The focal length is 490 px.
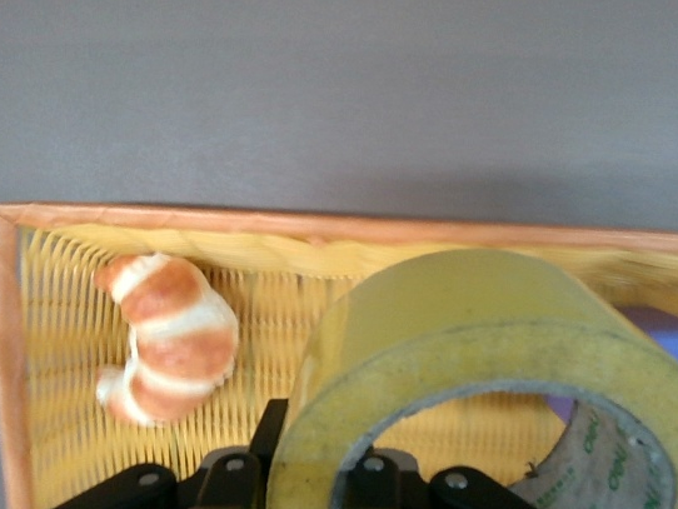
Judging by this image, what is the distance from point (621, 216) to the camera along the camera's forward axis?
0.296 metres

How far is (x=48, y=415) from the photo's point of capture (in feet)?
0.897

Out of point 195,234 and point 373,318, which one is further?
point 195,234

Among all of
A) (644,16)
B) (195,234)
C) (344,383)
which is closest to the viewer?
(344,383)

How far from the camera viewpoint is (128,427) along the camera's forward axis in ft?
1.037

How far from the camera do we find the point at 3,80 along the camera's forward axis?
11.72 inches

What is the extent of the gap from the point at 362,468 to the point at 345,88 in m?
0.232

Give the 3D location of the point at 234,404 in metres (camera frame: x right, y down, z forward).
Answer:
(-0.068, 0.098, 0.315)

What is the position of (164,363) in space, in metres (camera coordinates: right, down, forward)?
(-0.094, 0.059, 0.261)

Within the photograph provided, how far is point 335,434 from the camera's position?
0.106m

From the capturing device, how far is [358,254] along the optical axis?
25.6cm

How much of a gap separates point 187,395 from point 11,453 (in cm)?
9.4

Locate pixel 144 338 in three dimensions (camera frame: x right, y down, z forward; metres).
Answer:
(-0.106, 0.046, 0.265)

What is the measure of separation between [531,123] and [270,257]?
17.4 cm

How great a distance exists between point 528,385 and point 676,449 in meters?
0.036

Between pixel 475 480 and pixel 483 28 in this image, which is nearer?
pixel 475 480

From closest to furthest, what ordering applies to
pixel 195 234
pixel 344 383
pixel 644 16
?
pixel 344 383 < pixel 195 234 < pixel 644 16

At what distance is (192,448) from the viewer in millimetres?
321

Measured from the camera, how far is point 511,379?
100 millimetres

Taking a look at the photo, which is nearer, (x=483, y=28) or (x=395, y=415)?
(x=395, y=415)

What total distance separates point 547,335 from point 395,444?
243 millimetres

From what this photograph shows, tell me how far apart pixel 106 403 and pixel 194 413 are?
55 mm

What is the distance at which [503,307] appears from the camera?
4.04 inches
